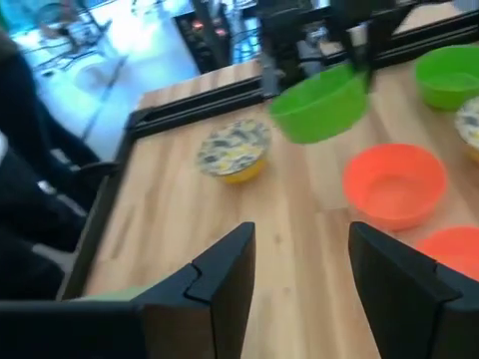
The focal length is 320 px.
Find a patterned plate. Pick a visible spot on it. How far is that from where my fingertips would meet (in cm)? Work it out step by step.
Where the fingertips would meet: at (304, 239), depth ≈ 11.0 cm
Patterned plate: at (236, 145), depth ≈ 55.7 cm
Forward = object depth - fingertip depth = 55.7 - 11.0 = 44.7 cm
Right of the fingertips ≈ -7.7 cm
Down from the fingertips ≈ -8.4 cm
Distance = sqrt(forward^2 + right^2 + down^2) = sqrt(44.7^2 + (-7.7)^2 + (-8.4)^2) = 46.1 cm
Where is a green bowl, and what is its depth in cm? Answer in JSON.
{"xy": [457, 70], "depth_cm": 52.7}
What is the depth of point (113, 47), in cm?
386.0
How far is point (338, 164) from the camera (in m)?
0.491
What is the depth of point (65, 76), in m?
3.714
